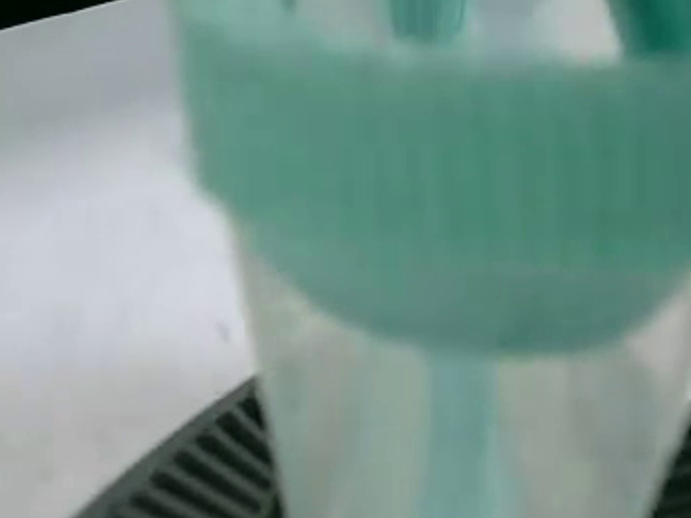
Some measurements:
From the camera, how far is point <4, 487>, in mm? Close to 275 mm.
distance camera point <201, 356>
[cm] 29.6 cm, roughly.
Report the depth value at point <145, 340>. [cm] It's about 30.4 cm away.
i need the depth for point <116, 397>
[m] Depth: 0.290 m.
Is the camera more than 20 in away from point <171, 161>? no
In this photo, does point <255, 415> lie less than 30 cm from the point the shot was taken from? yes
